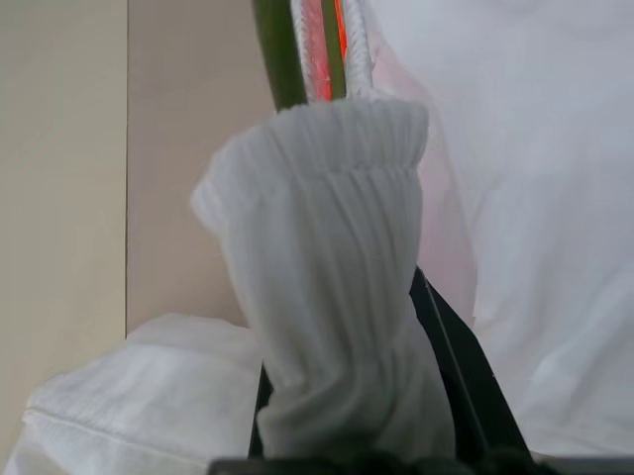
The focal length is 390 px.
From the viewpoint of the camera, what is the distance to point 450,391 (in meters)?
0.064

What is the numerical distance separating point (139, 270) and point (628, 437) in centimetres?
27.9

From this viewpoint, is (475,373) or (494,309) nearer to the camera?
(475,373)

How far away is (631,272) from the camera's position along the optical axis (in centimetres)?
18.9

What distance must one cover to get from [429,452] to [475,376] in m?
0.014

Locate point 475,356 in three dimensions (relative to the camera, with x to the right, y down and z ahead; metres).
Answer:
(0.028, 0.021, 0.068)

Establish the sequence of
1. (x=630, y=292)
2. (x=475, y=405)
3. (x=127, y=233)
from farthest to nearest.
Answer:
(x=127, y=233) → (x=630, y=292) → (x=475, y=405)

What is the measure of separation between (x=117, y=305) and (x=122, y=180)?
0.103m

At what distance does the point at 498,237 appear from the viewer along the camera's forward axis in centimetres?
21.0

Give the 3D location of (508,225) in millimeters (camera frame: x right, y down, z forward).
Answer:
(104, -7, 211)

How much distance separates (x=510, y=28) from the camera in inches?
9.90

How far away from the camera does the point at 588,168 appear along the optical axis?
211 mm

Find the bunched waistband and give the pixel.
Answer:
(338, 298)

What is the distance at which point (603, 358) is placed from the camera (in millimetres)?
181

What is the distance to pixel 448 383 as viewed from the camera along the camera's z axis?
0.064 metres

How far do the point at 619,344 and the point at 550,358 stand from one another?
31mm

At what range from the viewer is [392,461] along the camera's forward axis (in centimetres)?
5.4

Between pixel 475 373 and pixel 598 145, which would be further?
pixel 598 145
